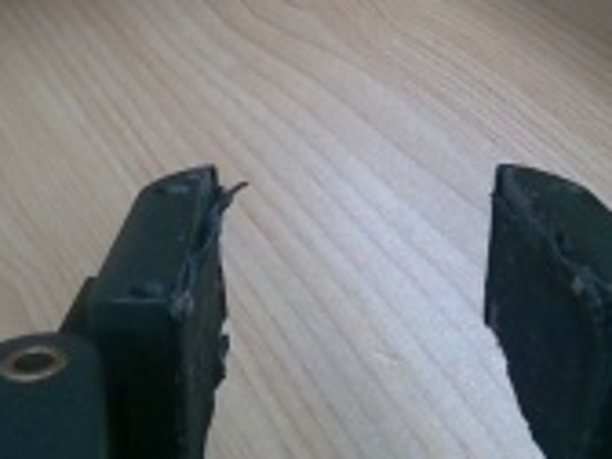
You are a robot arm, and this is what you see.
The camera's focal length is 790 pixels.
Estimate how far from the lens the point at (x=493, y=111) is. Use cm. 21.8 centimeters or so.
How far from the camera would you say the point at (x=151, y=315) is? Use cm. Depth: 7.3 centimeters.
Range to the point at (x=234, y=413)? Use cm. Its depth is about 19.0 centimeters.
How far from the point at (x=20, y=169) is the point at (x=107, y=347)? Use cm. Roughly 18.7 centimeters in a straight line.
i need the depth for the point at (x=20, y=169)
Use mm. The depth is 245 millimeters.
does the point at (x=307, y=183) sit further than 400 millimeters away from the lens no
